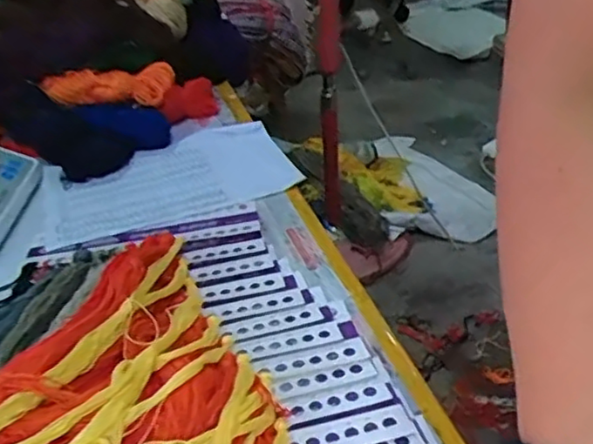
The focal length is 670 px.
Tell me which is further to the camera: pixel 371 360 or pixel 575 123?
pixel 371 360

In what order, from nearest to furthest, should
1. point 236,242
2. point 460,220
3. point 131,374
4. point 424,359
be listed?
point 131,374 → point 236,242 → point 424,359 → point 460,220

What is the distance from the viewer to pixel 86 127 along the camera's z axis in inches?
35.96

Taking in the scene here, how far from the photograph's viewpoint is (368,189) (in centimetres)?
205.0

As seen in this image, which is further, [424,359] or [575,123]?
[424,359]

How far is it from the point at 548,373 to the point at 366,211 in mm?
1695

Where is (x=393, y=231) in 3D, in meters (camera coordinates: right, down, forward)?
(0.276, 0.026, 1.889)

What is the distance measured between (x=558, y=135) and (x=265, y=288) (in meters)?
0.389

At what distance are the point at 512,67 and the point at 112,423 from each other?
12.58 inches

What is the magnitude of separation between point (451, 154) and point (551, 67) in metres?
2.237

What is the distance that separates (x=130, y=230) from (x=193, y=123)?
309mm

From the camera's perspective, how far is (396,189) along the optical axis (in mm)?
2060

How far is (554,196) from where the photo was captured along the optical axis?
0.256 metres

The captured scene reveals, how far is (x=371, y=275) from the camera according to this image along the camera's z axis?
175.5cm

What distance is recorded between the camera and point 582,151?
0.253m

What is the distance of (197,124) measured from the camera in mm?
1008

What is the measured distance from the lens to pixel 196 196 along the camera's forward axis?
0.810 m

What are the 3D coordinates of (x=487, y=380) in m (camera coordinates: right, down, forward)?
(0.394, 0.326, 1.369)

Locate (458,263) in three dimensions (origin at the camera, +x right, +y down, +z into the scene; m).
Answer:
(0.423, 0.108, 1.741)

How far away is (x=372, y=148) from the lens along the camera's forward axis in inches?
93.21

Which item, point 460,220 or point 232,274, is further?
point 460,220

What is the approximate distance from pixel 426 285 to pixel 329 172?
391 mm

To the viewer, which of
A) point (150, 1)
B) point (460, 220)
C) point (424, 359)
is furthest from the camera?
point (460, 220)
